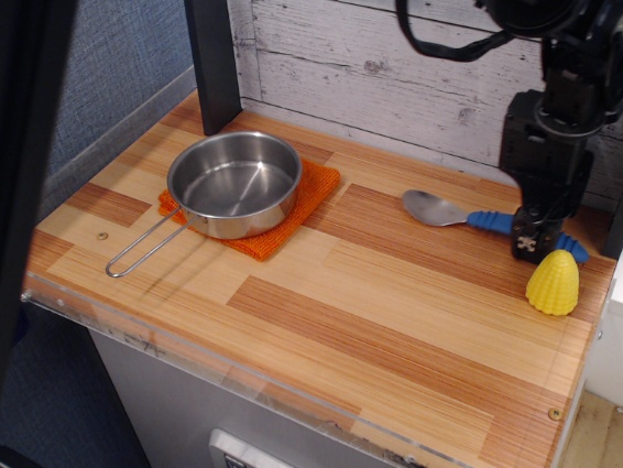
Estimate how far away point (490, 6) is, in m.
0.303
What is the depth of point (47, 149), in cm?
14.6
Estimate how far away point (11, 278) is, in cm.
15.5
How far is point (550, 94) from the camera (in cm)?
38.8
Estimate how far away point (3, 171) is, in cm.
14.1
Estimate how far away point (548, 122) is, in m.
0.396
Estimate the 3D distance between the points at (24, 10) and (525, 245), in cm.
35.3
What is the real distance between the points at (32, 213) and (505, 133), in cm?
32.6
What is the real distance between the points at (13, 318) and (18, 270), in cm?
1.4
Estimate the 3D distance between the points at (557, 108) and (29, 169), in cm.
32.1
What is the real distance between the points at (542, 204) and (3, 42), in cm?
34.5
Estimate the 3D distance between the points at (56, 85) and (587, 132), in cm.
32.2
